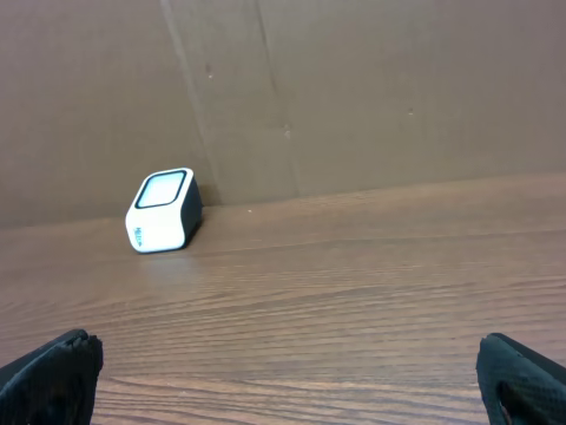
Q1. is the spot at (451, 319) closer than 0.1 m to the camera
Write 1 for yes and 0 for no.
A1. 0

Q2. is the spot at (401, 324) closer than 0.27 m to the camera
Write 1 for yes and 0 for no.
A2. 0

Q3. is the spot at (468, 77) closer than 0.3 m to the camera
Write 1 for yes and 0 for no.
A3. 0

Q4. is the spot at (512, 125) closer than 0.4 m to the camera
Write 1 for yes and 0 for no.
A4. 0

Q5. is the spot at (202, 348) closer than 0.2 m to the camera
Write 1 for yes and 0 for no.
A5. 0

